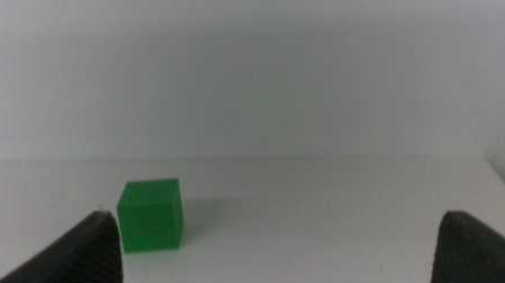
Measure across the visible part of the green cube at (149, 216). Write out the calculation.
True size ≈ 6.7 cm
Edge pixels: (147, 181), (152, 251)
Apparent size = √((152 − 147)² + (251 − 181)²) = 70 px
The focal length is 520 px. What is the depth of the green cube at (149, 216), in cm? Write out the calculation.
Distance = focal length × true size ÷ apparent size = 520 × 6.7 ÷ 70 = 49.8 cm
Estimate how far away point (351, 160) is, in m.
0.651
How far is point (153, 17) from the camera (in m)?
0.606
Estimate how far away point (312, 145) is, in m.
0.656
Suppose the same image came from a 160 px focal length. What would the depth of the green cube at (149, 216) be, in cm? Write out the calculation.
Distance = focal length × true size ÷ apparent size = 160 × 6.7 ÷ 70 = 15.3 cm
